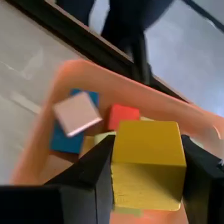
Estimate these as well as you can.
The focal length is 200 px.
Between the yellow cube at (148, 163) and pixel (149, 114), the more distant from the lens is pixel (149, 114).
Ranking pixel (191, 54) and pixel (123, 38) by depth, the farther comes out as pixel (191, 54).
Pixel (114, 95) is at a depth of 0.212 m.
